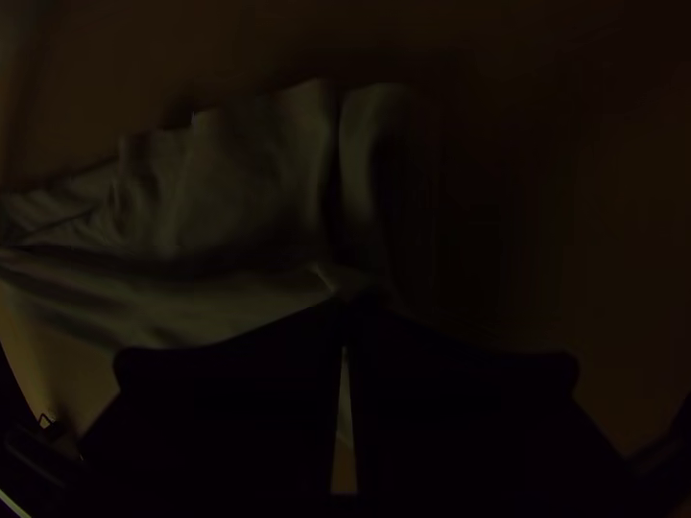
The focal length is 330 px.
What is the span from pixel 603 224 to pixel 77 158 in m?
0.40

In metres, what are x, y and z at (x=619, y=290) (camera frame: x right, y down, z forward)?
(0.169, 0.026, 0.152)

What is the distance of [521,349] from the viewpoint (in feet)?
0.57

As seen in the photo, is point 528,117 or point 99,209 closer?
point 528,117

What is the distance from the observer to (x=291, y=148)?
0.13 meters

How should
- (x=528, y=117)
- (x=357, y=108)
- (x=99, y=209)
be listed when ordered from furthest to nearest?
(x=99, y=209)
(x=528, y=117)
(x=357, y=108)

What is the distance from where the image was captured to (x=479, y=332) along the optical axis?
6.97 inches

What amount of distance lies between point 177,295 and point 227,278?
0.04 metres

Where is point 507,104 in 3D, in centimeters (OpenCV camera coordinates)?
(8.4, -7.7, 14.1)

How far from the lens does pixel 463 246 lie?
16.6 cm

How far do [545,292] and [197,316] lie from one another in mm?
200

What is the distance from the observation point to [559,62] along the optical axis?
12.7 centimetres

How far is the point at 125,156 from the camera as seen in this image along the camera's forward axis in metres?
0.15

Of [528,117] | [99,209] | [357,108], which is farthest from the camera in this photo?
[99,209]

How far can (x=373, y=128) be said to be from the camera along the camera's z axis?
11.9 centimetres

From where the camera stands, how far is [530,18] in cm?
12.3

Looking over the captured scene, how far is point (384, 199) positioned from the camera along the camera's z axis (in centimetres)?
13.1

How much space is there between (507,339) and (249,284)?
0.487 feet

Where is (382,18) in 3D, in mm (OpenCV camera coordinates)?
(20, -127, 141)

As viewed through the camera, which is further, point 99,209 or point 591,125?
point 99,209

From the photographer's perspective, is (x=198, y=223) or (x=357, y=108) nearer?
(x=357, y=108)

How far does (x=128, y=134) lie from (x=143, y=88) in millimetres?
36

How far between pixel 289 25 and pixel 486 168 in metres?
0.14
